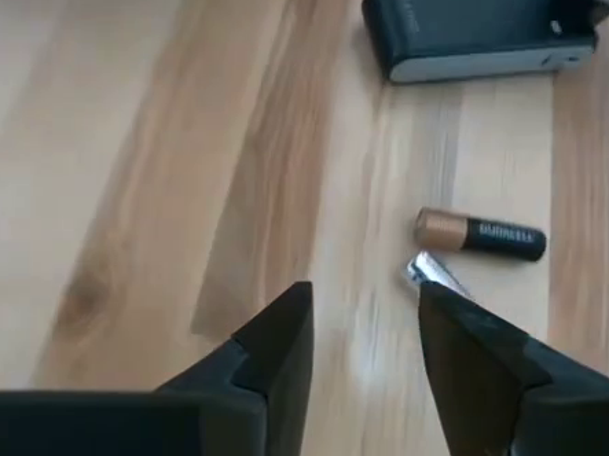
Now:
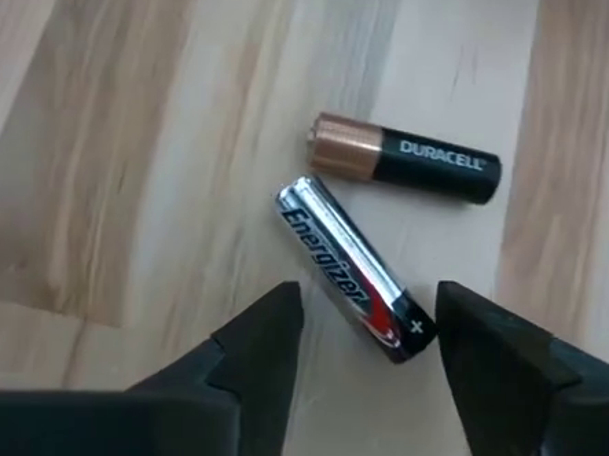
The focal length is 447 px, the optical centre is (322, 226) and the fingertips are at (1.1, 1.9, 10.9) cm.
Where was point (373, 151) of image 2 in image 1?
[462, 233]
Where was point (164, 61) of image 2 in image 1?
[314, 176]
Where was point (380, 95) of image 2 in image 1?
[453, 196]
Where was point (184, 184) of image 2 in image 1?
[336, 259]
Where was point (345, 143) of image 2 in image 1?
[443, 228]
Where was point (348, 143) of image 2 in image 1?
[445, 228]
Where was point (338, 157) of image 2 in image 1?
[440, 237]
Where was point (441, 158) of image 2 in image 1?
[507, 235]
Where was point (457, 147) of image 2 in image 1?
[516, 228]
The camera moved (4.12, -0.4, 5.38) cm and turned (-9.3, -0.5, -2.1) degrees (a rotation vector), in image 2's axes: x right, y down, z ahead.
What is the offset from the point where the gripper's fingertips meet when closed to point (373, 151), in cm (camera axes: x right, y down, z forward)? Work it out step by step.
In image 1: (462, 233)
Lens distortion: small
Corrected for the turn = (462, 233) rotated by (9.3, 0.5, 2.1) degrees = (469, 165)
Parallax in x = 469 − 373 = 96 px
Pixels from centre = 469 − 322 = 147 px
Depth = (focal length × move right − pixels from centre × move ahead) ÷ parallax = (447 × 4.12 − 147 × 5.38) ÷ 96 = (1841.64 − 790.86) ÷ 96 = 1050.78 ÷ 96 = 10.9 cm
Right of the camera = (x − centre x) × depth ÷ focal length = (373 − 322) × 10.9 ÷ 447 = 1.2 cm
Down from the camera = (y − centre y) × depth ÷ focal length = (151 − 226) × 10.9 ÷ 447 = -1.8 cm
Offset = (right, down, depth) − fingertips = (1.2, -1.8, 10.9) − (1.1, 1.9, 10.9) = (0.1, -3.7, 0.0) cm
Between the fingers? no
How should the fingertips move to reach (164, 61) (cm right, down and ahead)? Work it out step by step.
In image 1: (314, 176)
Lens distortion: small
Corrected for the turn = (314, 176) rotated by (9.3, 0.5, 2.1) degrees = (321, 100)
Parallax in x = 321 − 164 = 157 px
Pixels from centre = 321 − 322 = -1 px
Depth = (focal length × move right − pixels from centre × move ahead) ÷ parallax = (447 × 4.12 − (-1) × 5.38) ÷ 157 = (1841.64 − (-5.38)) ÷ 157 = 1847.02 ÷ 157 = 11.8 cm
Right of the camera = (x − centre x) × depth ÷ focal length = (164 − 322) × 11.8 ÷ 447 = -4.2 cm
Down from the camera = (y − centre y) × depth ÷ focal length = (61 − 226) × 11.8 ÷ 447 = -4.4 cm
Offset = (right, down, depth) − fingertips = (-4.2, -4.4, 11.8) − (1.1, 1.9, 10.9) = (-5.3, -6.3, 0.9) cm
Between the fingers? no
